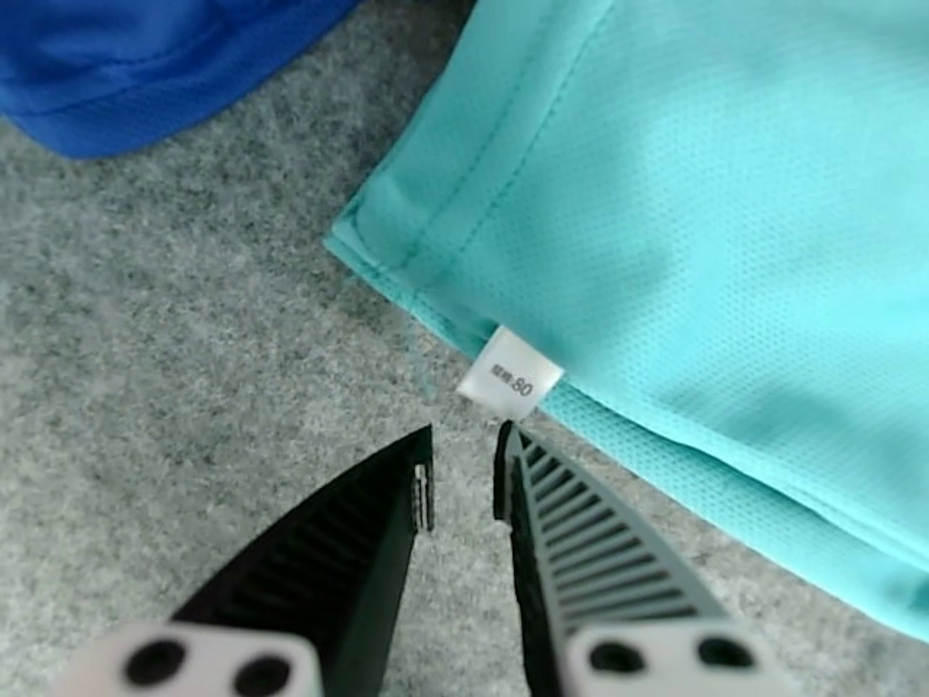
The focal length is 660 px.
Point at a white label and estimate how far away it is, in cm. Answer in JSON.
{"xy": [507, 384], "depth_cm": 13.0}
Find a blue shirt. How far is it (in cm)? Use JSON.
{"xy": [144, 57], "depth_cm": 11.6}
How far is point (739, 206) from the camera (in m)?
0.12
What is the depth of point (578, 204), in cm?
12.0
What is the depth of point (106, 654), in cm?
7.1
